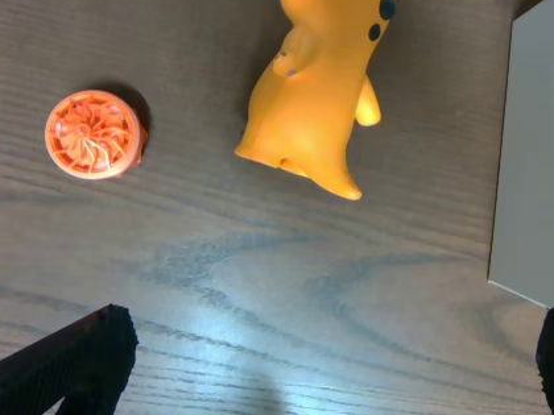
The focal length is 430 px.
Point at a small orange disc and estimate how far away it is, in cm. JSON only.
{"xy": [96, 136], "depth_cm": 24.6}
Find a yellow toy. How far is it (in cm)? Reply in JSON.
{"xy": [314, 92], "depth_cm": 22.0}
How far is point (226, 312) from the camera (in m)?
0.279
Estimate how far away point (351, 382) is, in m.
0.288
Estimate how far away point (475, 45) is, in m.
0.302
